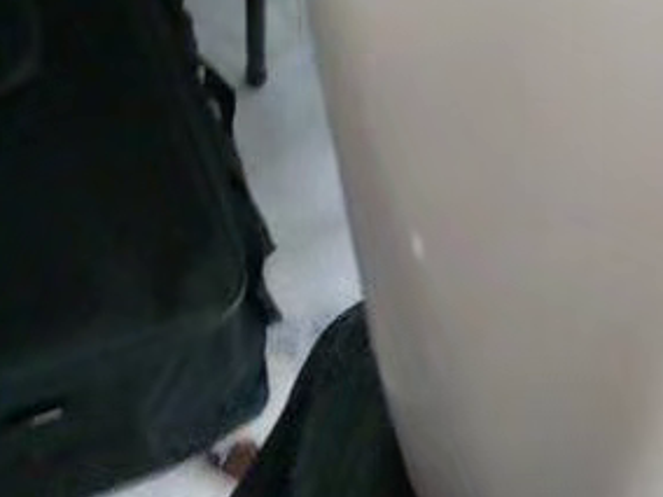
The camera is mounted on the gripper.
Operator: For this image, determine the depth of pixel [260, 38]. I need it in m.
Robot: 0.915m
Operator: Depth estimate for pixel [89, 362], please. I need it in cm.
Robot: 59.2cm
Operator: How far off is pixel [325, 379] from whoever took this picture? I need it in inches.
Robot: 2.6in
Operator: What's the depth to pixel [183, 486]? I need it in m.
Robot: 0.789m
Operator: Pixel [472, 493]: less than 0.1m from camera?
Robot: yes
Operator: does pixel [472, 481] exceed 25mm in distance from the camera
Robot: yes
